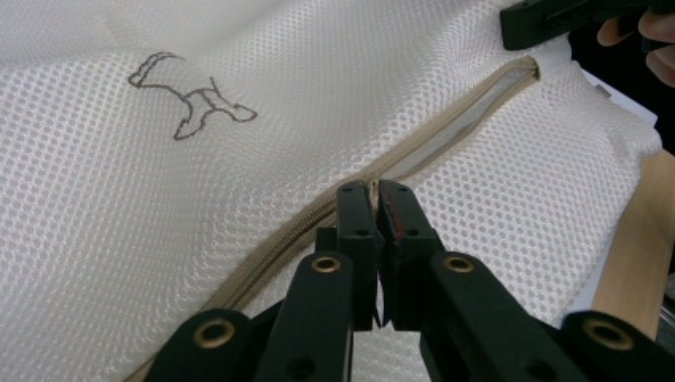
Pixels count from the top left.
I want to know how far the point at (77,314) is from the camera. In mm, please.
about 143mm
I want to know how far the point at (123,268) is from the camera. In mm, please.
about 163mm
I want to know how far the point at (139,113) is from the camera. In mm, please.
about 199mm
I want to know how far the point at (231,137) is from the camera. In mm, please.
about 205mm
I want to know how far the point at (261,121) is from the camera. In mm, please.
about 216mm
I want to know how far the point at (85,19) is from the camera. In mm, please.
about 233mm
